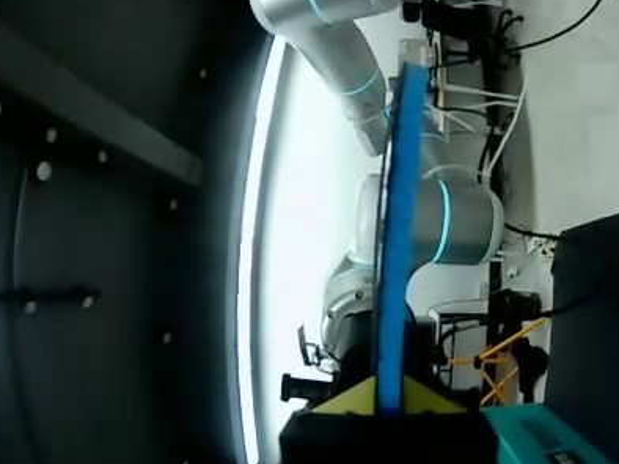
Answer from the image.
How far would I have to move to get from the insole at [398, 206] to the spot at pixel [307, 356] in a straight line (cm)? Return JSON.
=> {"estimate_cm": 251.7}
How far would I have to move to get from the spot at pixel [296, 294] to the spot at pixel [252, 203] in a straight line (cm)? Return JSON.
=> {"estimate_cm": 99.2}
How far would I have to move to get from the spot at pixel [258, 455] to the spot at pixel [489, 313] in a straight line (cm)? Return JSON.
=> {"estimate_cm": 295.2}
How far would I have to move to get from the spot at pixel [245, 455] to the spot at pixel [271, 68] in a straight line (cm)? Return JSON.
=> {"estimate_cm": 405.6}
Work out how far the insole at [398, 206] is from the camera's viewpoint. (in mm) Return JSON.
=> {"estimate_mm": 86}
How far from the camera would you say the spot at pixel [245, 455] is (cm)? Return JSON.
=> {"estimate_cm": 280.2}
